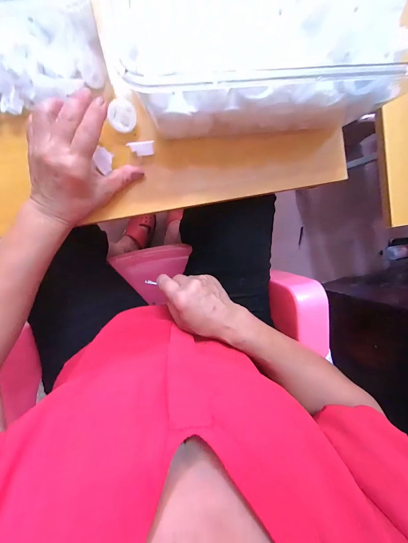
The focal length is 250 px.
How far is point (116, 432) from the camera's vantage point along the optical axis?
198mm

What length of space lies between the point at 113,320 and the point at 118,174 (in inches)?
7.98

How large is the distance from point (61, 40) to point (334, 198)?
0.79 m

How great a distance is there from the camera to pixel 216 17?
0.823 ft

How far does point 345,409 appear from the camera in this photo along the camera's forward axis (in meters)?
0.28

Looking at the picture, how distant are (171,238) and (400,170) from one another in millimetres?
536

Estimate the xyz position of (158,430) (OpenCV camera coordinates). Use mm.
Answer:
(-36, 126, 195)

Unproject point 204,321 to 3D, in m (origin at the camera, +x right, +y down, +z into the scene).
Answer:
(0.001, 0.063, 0.310)

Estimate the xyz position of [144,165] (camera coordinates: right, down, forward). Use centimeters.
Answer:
(-7.7, -13.7, 31.6)

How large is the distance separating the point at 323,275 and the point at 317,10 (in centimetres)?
78.6

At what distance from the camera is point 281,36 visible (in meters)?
0.25

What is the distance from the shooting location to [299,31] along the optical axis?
241 mm

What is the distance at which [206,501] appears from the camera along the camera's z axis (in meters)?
0.16

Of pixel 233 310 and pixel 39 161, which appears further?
pixel 233 310

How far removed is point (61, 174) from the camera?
0.25m

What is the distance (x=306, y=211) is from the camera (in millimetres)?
867

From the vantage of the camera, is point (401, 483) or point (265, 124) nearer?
point (401, 483)

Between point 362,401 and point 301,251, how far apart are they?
2.088 feet

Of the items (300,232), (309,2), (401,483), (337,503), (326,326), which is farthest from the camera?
(300,232)

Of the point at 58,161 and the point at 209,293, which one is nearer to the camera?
the point at 58,161

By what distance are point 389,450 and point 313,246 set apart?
74.1 centimetres

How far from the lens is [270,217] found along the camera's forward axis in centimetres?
41.3

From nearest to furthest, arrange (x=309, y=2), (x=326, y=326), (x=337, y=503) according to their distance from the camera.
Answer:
1. (x=337, y=503)
2. (x=309, y=2)
3. (x=326, y=326)
